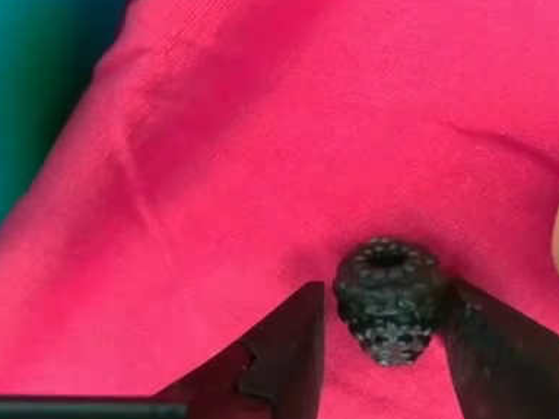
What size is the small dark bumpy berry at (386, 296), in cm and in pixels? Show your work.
True span ~ 2.4 cm
Edge pixels: (372, 355), (401, 241)
Span in the image = sqrt((401 - 372)**2 + (355 - 241)**2) = 118 px
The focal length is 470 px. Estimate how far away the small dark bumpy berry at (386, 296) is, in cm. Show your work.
Distance from the camera = focal length * true span / span in the image = 470 * 2.4 / 118 = 9.6 cm
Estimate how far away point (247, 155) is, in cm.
10.7
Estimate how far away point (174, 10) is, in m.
0.105
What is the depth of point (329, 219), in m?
0.107
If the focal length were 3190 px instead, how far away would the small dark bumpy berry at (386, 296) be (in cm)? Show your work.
Distance from the camera = focal length * true span / span in the image = 3190 * 2.4 / 118 = 64.9 cm
